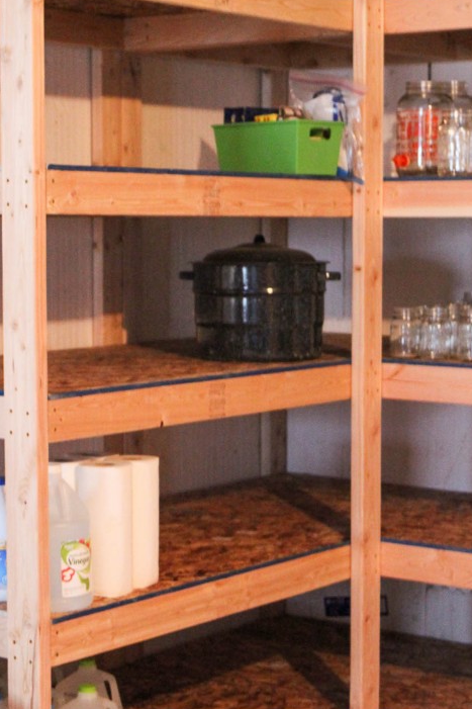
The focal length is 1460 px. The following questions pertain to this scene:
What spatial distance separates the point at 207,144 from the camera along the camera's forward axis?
5146 mm

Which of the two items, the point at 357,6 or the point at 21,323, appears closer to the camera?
the point at 21,323

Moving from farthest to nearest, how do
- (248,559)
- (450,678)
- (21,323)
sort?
(450,678) > (248,559) > (21,323)

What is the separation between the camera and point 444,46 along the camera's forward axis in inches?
182

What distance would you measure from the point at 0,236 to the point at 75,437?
114cm

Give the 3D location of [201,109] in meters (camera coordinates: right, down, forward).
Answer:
(-0.12, -0.86, 5.11)

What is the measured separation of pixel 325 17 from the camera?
401 centimetres

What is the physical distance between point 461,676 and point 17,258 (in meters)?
2.31

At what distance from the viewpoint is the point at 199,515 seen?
14.9 feet

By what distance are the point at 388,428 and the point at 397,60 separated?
132cm

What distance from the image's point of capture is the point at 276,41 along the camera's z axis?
455 cm

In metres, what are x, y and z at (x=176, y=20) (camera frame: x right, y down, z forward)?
(-0.18, -1.00, 4.39)

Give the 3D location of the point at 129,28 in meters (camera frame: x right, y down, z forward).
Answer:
(-0.33, -1.00, 4.49)

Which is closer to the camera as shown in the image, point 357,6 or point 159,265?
point 357,6

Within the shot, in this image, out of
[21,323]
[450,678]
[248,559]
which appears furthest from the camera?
[450,678]

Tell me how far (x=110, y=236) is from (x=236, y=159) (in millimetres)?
657

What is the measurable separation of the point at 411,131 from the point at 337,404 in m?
1.57

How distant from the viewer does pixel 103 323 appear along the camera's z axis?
4653 mm

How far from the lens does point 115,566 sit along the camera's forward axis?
3.48m

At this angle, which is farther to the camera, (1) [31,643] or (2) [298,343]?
(2) [298,343]

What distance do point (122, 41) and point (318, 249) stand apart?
128cm

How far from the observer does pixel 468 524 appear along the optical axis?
14.7 ft

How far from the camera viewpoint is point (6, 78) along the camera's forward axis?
318cm
